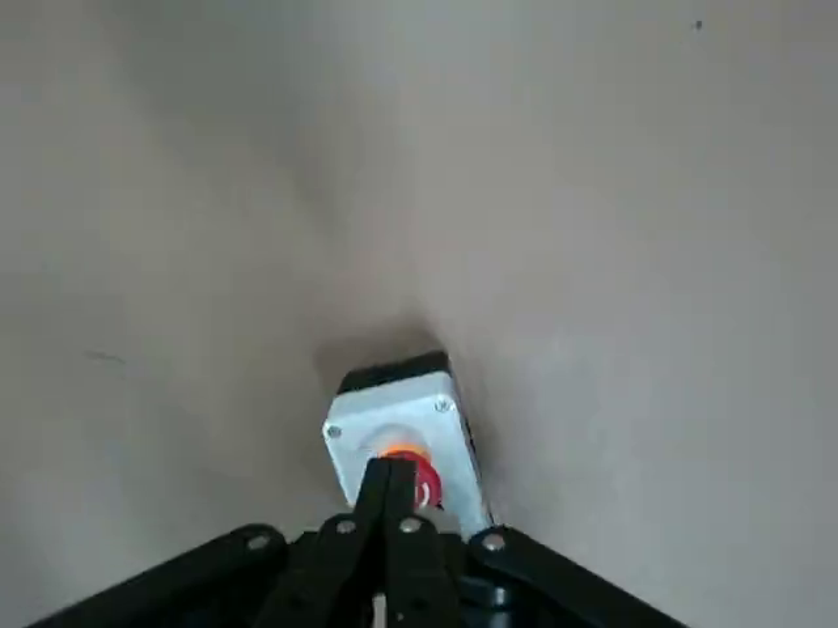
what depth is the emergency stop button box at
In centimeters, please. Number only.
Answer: 25.8
